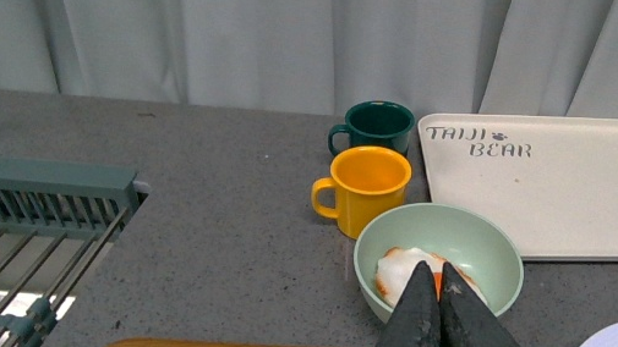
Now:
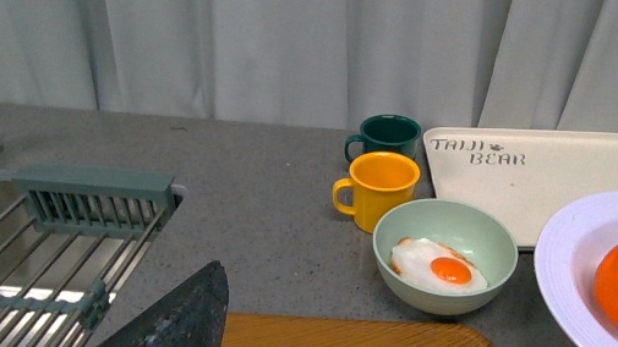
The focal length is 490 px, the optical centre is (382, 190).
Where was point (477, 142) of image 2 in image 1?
[478, 130]
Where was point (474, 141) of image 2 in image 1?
[474, 129]
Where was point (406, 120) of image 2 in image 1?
[398, 107]
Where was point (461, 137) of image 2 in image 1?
[461, 124]
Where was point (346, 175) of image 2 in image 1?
[328, 173]
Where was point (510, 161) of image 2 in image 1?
[515, 153]
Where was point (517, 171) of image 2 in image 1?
[522, 164]
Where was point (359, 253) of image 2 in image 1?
[341, 264]
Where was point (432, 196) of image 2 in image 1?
[426, 195]
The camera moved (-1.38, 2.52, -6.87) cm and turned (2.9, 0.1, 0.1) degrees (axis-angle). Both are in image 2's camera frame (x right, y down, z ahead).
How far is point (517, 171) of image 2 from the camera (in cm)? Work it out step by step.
Same point in image 1: (522, 164)
Lens distortion: small
With the camera's turn undone = (522, 164) rotated by (-2.9, -0.1, -0.1) degrees = (521, 189)
Disparity in y = 189 − 171 = 18 px
Pixels from centre = 189 − 190 = -1 px
Depth = (focal length × move down − pixels from centre × move ahead) / disparity = (490 × 2.52 − (-1) × (-6.87)) / 18 = (1234.8 − 6.87) / 18 = 1227.93 / 18 = 68.2 cm
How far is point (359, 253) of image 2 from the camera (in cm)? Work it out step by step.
Same point in image 1: (341, 264)
Lens distortion: small
With the camera's turn undone = (341, 264) rotated by (-2.9, -0.1, -0.1) degrees = (340, 290)
Disparity in y = 290 − 253 = 37 px
Pixels from centre = 290 − 190 = 100 px
Depth = (focal length × move down − pixels from centre × move ahead) / disparity = (490 × 2.52 − 100 × (-6.87)) / 37 = (1234.8 − (-687)) / 37 = 1921.8 / 37 = 51.9 cm
